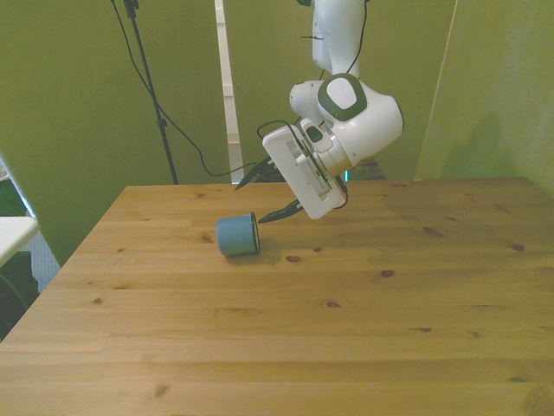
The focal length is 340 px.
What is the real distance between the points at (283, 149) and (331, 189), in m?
0.13
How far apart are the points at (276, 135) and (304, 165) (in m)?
0.08
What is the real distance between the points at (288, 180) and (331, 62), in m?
0.32
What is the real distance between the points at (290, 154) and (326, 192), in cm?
10.6
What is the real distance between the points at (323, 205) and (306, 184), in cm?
5.7
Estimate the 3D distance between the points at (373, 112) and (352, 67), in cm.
20.6
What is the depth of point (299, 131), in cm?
64.1
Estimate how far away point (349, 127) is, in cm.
63.8
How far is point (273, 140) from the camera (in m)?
0.65
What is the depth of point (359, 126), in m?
0.63
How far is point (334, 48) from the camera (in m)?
0.77
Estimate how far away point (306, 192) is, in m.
0.69
